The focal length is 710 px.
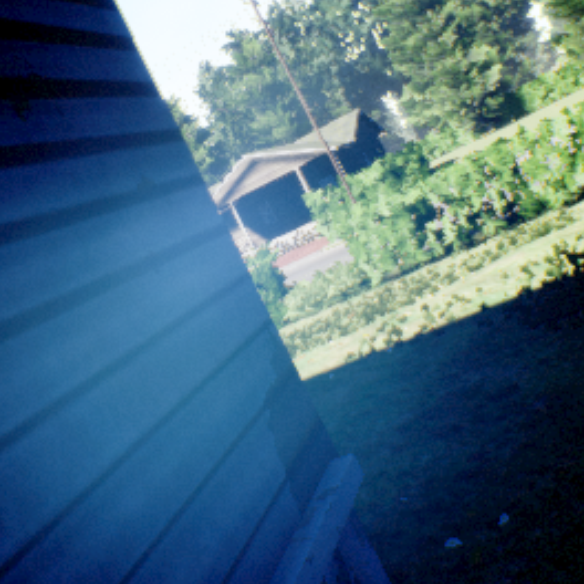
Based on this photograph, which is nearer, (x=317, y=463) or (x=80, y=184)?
(x=80, y=184)

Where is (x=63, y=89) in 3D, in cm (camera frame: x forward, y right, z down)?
(242, -83, -73)

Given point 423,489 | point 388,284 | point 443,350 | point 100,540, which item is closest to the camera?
point 100,540

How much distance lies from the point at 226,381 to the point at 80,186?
0.90 metres

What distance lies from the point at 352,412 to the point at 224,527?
415cm

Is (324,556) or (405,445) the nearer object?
(324,556)

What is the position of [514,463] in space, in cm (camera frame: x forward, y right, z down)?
(428, 122, 91)

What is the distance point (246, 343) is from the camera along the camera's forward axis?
9.63 ft

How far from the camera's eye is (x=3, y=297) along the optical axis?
1.84 metres

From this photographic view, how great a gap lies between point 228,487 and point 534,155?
13737 mm

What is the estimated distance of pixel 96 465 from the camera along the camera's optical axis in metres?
1.95

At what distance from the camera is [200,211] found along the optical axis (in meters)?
3.01

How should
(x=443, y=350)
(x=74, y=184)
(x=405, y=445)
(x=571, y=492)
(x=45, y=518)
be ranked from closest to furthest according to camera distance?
(x=45, y=518) → (x=74, y=184) → (x=571, y=492) → (x=405, y=445) → (x=443, y=350)

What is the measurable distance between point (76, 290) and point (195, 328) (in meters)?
0.61

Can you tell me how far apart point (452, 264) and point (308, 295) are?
4.03 meters

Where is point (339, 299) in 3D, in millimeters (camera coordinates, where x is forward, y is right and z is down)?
(17209, 1096, 92)

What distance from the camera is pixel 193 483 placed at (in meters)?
2.30

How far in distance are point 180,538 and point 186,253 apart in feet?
3.44

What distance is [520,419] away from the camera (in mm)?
4757

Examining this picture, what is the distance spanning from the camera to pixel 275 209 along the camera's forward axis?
164 feet

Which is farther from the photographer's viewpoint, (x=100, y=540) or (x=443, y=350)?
(x=443, y=350)

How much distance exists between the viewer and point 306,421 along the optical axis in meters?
3.15

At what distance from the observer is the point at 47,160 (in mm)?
2200
